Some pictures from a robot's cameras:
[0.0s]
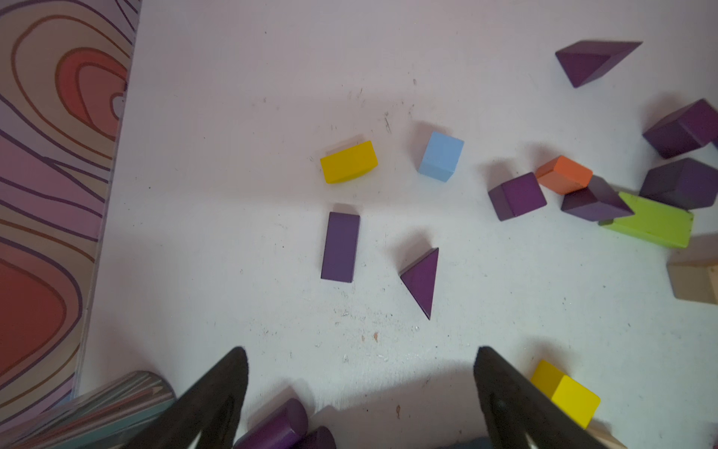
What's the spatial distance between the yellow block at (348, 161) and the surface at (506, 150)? 157 millimeters.
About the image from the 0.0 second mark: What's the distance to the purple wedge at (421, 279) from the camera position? 213 millimeters.
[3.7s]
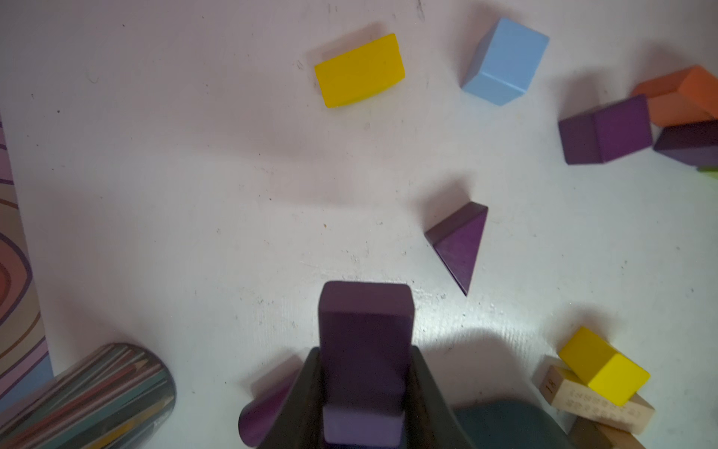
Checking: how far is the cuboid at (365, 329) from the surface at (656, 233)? 239 millimeters.
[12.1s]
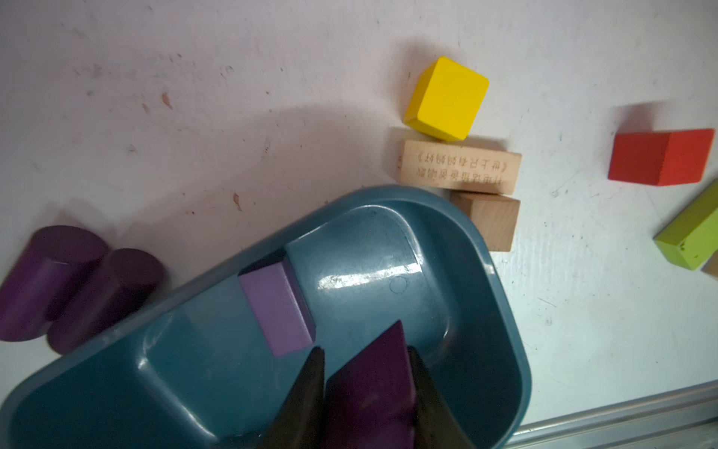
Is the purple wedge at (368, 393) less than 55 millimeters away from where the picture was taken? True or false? False.
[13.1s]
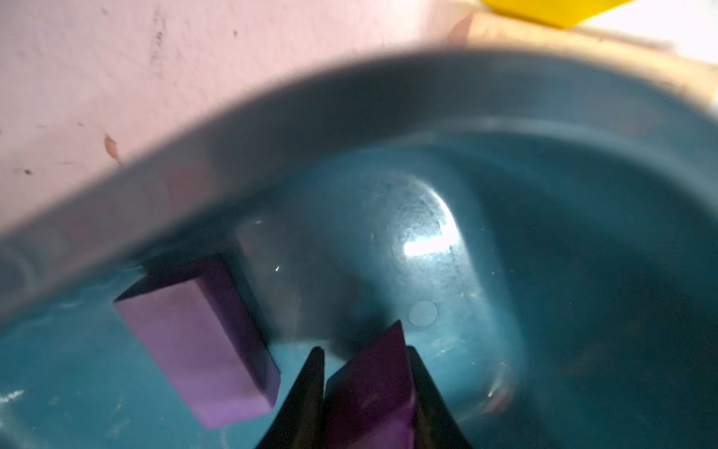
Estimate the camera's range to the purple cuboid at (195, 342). 83 millimeters.
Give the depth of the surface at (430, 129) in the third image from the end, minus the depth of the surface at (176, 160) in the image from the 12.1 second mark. 26 millimeters.
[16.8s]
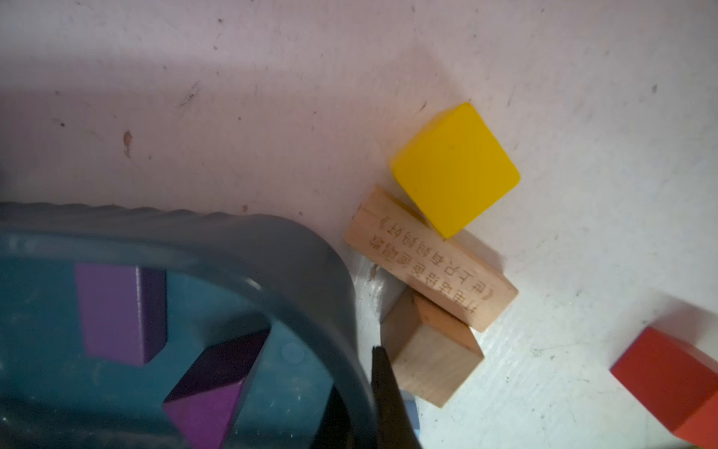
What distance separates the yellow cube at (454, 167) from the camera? 78 millimeters.
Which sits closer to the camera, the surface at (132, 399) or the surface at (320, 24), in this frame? The surface at (320, 24).
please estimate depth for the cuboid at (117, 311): 101 millimeters.
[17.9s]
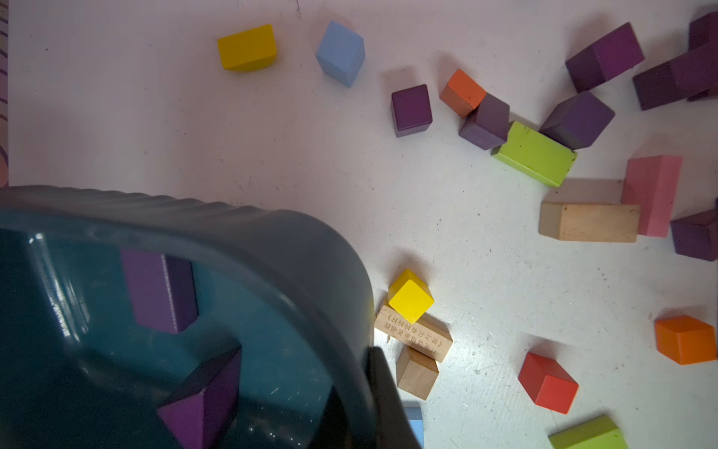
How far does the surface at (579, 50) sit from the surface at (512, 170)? 108 millimeters.
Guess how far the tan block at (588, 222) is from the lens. 203 millimeters.
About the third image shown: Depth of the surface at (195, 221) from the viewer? 159 millimeters.
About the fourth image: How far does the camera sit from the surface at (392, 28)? 72 millimeters.
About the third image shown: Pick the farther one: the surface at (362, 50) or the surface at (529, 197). The surface at (529, 197).
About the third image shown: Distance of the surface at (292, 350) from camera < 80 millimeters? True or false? False.
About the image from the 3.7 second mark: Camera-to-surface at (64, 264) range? 206 millimeters.
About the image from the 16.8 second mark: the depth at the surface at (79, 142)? 109 millimeters.
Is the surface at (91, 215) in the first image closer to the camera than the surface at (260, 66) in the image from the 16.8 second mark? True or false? False.
